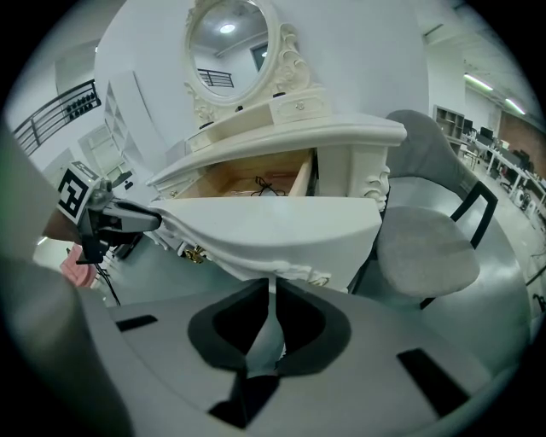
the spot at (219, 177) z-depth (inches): 16
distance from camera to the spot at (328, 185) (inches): 10
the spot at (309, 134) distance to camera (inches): 7
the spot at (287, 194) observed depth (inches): 11
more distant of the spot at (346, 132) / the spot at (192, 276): spot at (192, 276)
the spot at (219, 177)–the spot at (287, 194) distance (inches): 10
